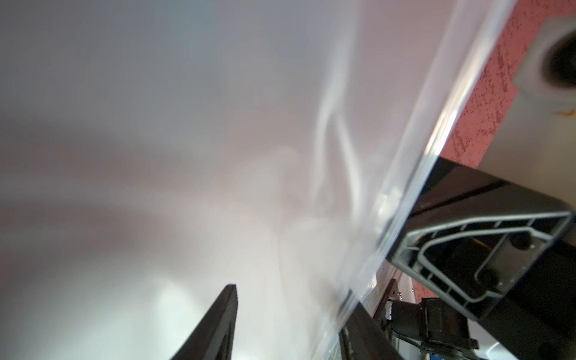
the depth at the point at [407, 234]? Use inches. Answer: Approximately 2.9 in.
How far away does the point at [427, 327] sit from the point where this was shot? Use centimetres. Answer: Roughly 36.6 cm from the viewpoint.
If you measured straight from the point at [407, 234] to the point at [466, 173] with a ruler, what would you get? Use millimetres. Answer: 70 mm
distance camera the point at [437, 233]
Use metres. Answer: It's roughly 0.079 m from the lens.
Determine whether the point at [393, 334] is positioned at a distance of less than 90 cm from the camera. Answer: Yes
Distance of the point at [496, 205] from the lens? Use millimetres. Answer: It's 85 mm away.
